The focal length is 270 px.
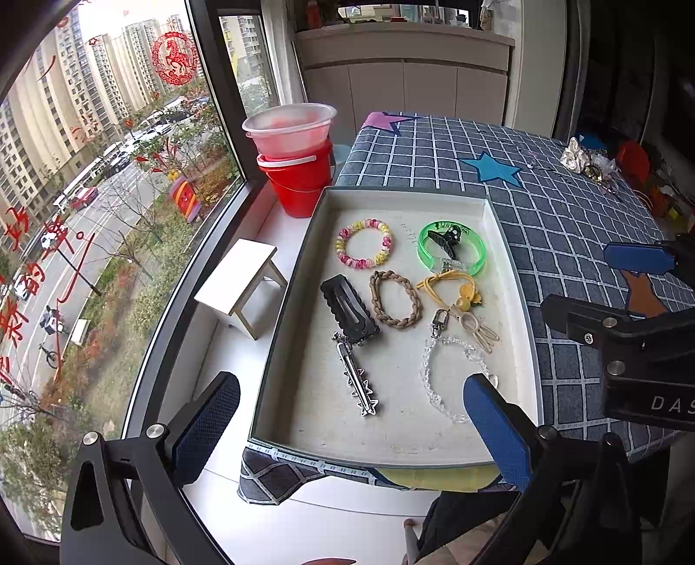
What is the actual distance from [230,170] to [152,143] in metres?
0.473

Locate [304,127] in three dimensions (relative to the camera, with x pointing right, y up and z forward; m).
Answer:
(-0.170, 0.625, 0.838)

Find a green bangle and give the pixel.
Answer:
(452, 249)

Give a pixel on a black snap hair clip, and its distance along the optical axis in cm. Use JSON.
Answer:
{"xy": [349, 311], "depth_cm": 23.5}

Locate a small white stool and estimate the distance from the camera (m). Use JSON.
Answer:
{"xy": [241, 287], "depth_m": 0.773}

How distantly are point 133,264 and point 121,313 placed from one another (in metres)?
0.153

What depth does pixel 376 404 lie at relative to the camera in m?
0.194

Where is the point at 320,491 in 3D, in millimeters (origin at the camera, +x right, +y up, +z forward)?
(-84, -534, 596)

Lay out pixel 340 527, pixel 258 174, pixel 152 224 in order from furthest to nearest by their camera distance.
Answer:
pixel 258 174 > pixel 152 224 > pixel 340 527

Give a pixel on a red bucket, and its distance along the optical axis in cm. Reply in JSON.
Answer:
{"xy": [300, 183], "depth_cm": 105.2}

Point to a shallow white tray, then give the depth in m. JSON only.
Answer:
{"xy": [513, 278], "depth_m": 0.223}

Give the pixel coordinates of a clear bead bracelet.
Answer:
[439, 383]

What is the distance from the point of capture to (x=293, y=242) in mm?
1166

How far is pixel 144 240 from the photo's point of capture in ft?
2.122

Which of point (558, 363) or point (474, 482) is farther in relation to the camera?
point (558, 363)

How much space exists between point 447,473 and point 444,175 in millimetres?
401

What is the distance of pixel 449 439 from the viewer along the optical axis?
0.575 ft

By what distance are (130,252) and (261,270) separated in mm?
441

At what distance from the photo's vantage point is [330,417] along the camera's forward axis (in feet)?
0.644

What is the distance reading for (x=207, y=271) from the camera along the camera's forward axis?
87.9 cm

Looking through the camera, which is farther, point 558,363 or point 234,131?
point 234,131

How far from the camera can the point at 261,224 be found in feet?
4.054

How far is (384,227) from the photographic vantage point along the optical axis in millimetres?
295
